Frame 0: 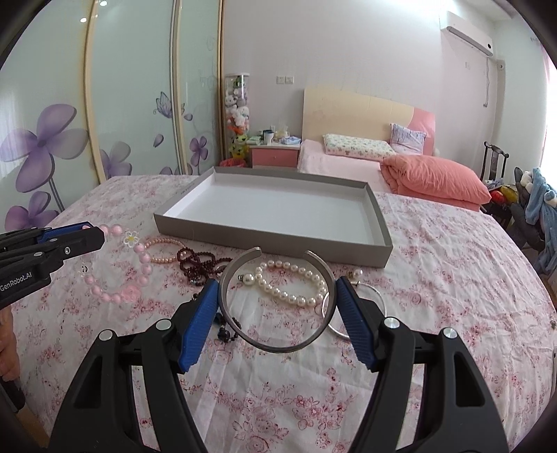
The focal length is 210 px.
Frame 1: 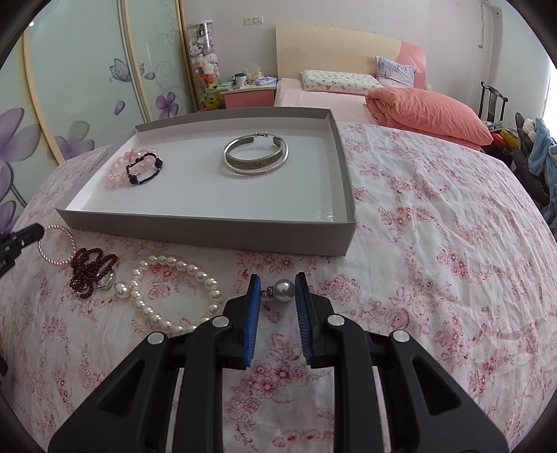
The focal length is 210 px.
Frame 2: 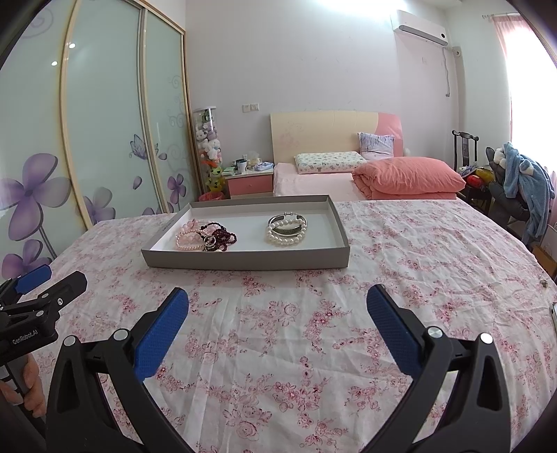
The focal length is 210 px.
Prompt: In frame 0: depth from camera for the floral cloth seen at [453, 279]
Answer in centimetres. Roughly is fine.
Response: approx. 22 centimeters

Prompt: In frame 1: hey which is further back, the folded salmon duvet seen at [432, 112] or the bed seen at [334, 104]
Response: the bed

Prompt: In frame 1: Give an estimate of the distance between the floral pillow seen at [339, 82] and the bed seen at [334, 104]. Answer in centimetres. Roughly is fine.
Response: approx. 39 centimeters

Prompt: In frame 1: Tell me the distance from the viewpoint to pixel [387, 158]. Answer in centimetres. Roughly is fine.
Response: approx. 23 centimeters

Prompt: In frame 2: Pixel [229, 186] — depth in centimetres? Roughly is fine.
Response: approx. 207 centimeters

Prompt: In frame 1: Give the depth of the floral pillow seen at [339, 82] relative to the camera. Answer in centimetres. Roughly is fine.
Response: approx. 134 centimeters

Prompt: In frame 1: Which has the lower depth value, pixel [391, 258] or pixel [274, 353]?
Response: pixel [274, 353]

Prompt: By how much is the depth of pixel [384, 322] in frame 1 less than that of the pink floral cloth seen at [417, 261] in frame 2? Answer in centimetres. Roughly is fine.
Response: 16 centimeters

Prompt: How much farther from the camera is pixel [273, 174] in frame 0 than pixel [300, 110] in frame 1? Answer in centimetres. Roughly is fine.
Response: 17 centimeters

